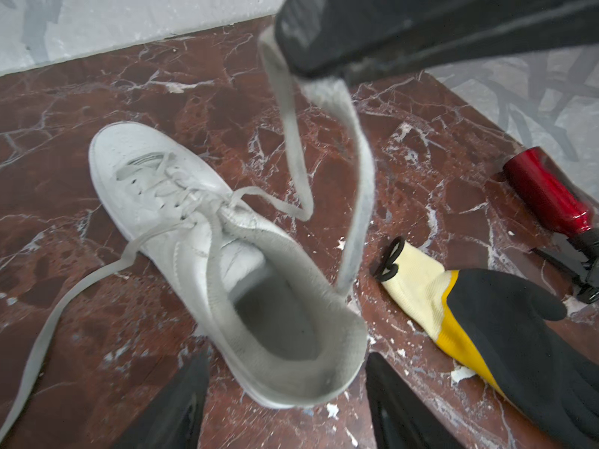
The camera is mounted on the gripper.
Where does the shoe at pixel <218, 272> sit relative to the end effector, in its frame, along all three axes (cm)? Answer: Left by 3.6 cm, up by 0.3 cm and forward by 5.2 cm.
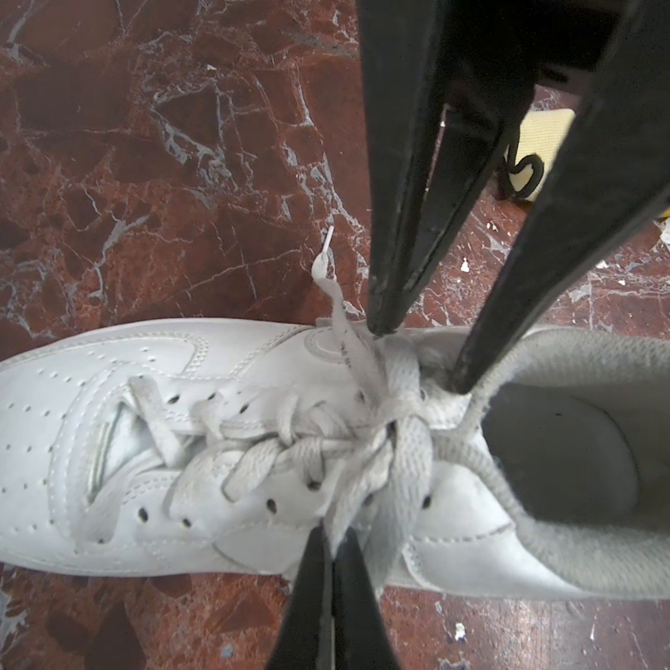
Where does the shoe at pixel <211, 398> sit relative to the end effector, in its frame, along all three axes (cm)? Answer: Left by 3.7 cm, up by 1.8 cm and forward by 3.5 cm.
